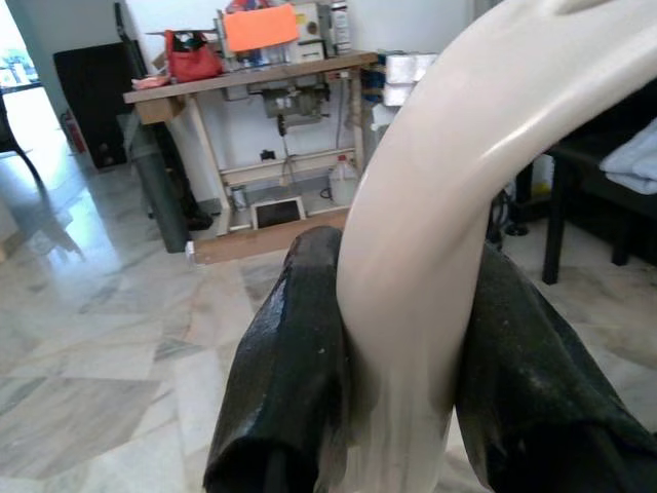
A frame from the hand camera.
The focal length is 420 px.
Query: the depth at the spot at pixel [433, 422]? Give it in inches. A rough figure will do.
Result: 3
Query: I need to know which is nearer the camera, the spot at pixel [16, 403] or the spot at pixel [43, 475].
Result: spot at pixel [43, 475]
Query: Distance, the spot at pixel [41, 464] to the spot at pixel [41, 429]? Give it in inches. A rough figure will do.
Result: 4
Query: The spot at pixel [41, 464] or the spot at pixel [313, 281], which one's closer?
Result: spot at pixel [313, 281]
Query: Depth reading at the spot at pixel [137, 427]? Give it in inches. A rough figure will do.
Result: 39
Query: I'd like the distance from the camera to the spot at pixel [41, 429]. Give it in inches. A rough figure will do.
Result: 41
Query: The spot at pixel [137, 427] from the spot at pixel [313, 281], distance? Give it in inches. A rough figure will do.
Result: 45
